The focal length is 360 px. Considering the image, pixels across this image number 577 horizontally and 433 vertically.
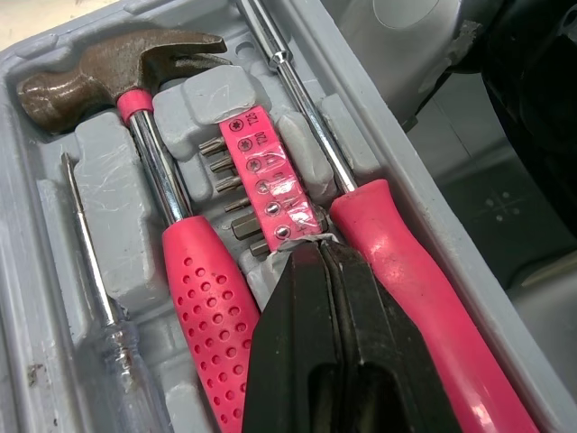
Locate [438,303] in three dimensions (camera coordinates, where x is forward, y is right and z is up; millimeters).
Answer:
(89, 38, -21)

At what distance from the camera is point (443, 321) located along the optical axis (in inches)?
3.42

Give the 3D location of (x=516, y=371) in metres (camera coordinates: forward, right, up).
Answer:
(0.087, 0.056, -0.038)

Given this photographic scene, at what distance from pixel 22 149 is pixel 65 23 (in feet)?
0.16

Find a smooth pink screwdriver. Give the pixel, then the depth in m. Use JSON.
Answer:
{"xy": [405, 261], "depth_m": 0.094}

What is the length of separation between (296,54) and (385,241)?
7.8 centimetres

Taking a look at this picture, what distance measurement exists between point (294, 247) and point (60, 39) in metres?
0.11

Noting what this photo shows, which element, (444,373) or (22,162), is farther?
(22,162)

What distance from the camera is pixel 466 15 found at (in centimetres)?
21.5

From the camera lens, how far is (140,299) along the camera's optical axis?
0.10 meters

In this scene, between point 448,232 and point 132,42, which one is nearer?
point 448,232

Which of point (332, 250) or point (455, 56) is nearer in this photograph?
point (332, 250)

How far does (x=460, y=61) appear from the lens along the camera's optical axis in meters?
0.25

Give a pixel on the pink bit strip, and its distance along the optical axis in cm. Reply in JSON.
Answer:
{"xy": [265, 177], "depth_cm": 10.7}

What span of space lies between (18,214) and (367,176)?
105 mm

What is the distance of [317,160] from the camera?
111 mm

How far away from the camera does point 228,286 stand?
3.86 inches

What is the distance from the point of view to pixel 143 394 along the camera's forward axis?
0.10m

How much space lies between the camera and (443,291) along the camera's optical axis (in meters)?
0.09
